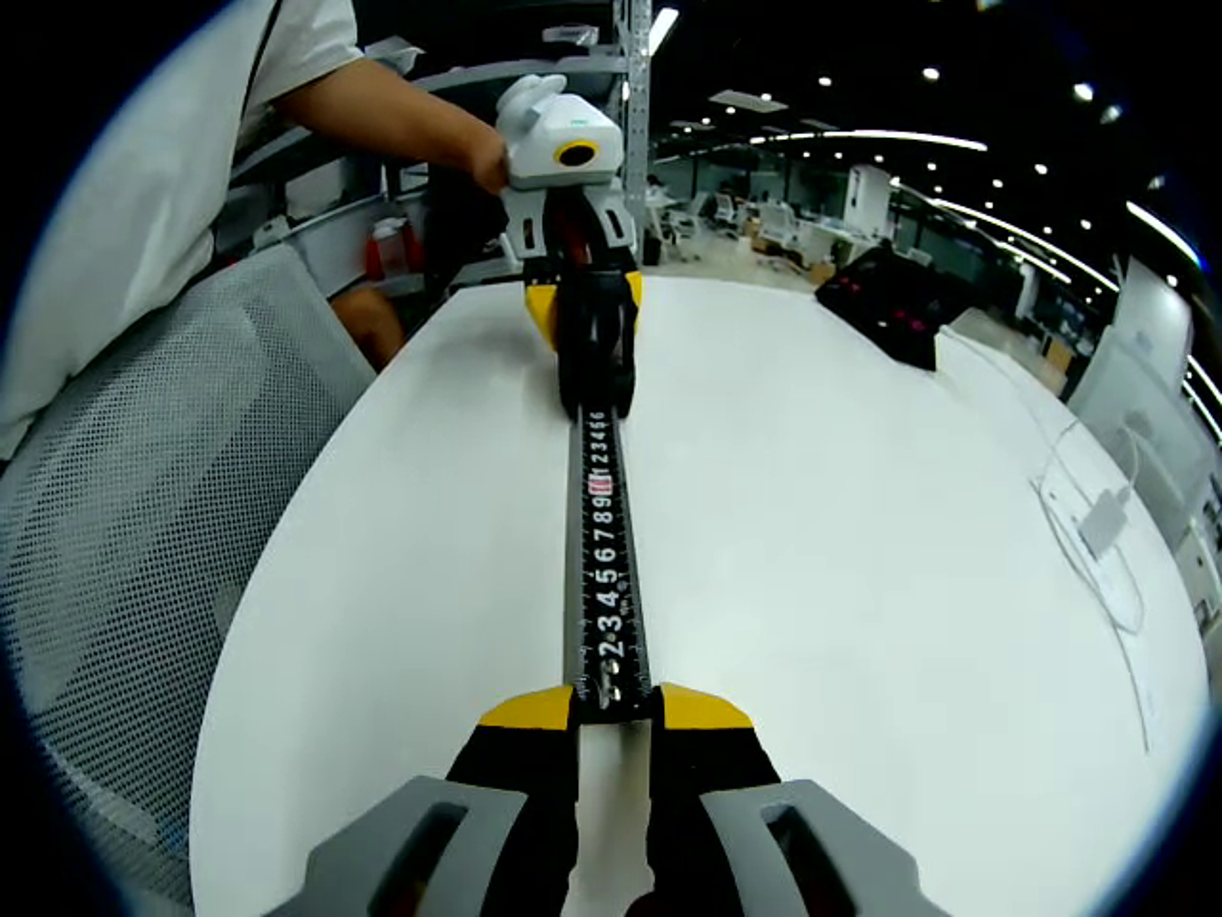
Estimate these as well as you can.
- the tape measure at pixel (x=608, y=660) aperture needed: 25 mm
